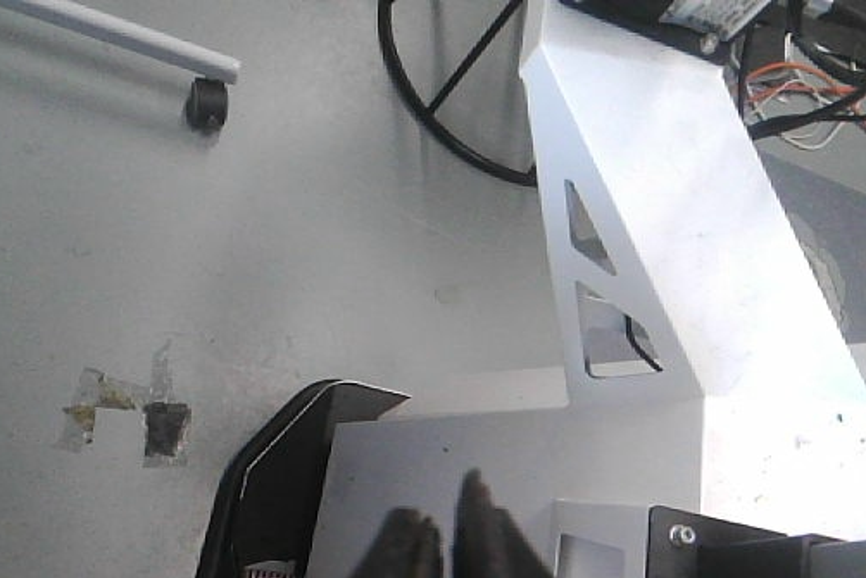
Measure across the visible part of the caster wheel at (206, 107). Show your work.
Physical size ≈ 6.5 cm
Edges: (206, 78), (206, 131)
Size in pixels = 131 - 78 = 53 px
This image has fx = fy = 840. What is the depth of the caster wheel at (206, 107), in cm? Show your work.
Distance from the camera = focal length · physical size / size in pixels = 840 · 6.5 / 53 = 103.0 cm
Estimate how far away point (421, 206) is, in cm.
119.7
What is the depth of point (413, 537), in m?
0.113
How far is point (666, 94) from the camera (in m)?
0.420
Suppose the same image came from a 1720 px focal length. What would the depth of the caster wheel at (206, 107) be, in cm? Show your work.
Distance from the camera = focal length · physical size / size in pixels = 1720 · 6.5 / 53 = 210.9 cm
